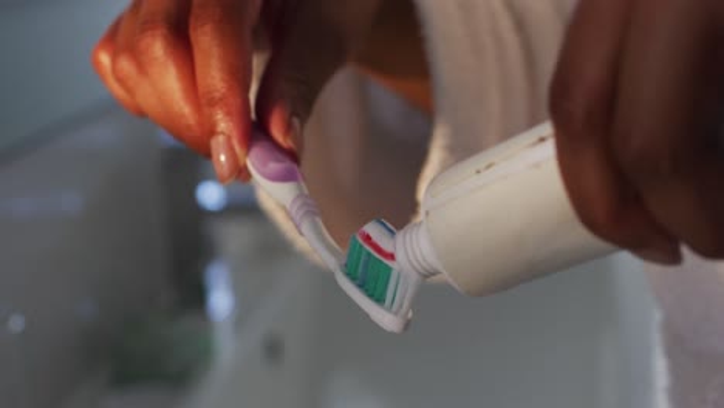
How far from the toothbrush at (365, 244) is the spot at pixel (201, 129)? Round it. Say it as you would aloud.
Eight centimetres.
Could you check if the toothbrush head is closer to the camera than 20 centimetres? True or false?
False.
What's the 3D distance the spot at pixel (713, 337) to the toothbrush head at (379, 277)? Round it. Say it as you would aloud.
Seventeen centimetres.
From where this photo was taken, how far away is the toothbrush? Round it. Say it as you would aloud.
Forty-one centimetres.
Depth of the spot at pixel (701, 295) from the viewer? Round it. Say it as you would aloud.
Fifty-two centimetres.
